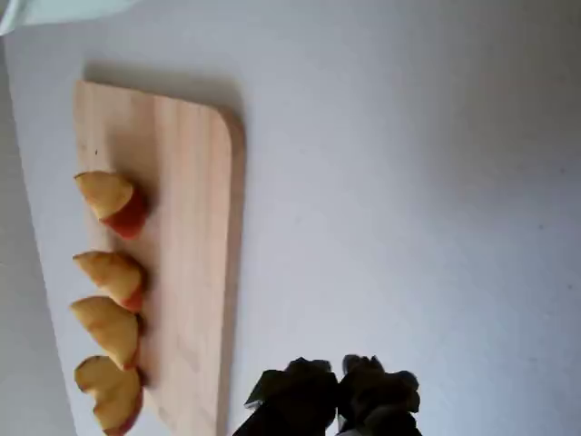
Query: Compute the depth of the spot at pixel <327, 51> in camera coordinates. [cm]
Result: Close to 11.2 centimetres.
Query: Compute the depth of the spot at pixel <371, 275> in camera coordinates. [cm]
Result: Close to 12.4 centimetres.
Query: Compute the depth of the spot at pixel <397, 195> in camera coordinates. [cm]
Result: Close to 11.0 centimetres.
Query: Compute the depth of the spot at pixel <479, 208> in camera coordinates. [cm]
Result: Close to 9.6 centimetres.
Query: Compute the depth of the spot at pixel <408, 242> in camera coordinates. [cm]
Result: Close to 11.2 centimetres.
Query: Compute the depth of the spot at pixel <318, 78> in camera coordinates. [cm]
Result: Close to 11.6 centimetres.
